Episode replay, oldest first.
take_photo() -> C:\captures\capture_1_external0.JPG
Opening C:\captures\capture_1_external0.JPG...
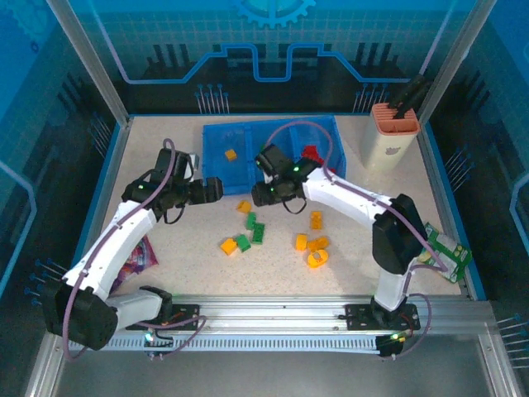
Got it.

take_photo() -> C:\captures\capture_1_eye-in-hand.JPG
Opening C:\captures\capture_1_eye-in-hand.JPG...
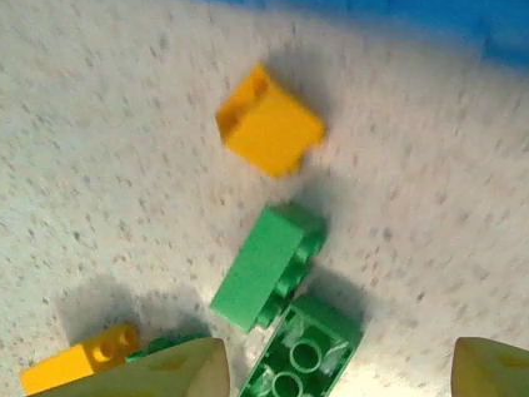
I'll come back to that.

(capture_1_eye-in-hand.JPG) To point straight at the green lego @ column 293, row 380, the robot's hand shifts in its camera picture down.
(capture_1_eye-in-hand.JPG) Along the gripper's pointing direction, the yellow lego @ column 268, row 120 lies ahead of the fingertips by 11.3 cm.
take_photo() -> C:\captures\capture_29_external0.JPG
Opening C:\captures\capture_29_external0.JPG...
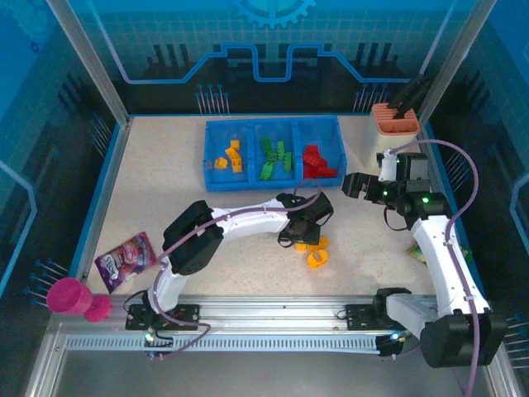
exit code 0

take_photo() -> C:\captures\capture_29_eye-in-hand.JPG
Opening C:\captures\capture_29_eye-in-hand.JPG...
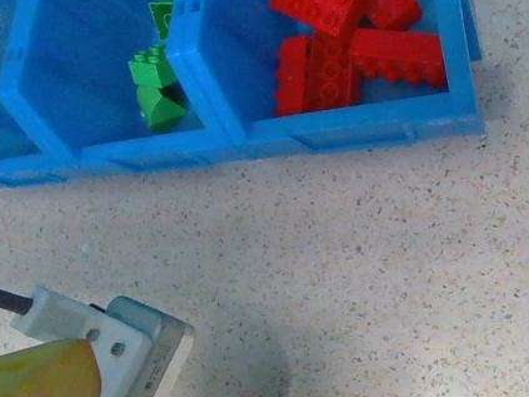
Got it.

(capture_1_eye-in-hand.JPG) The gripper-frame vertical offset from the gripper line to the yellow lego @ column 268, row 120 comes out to 0.9 cm up.
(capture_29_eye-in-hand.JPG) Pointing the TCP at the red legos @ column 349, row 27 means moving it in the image up.
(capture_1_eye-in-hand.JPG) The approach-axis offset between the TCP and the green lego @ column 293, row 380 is 7.5 cm.
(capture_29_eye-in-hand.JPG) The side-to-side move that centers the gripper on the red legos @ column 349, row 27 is 0.9 cm right.
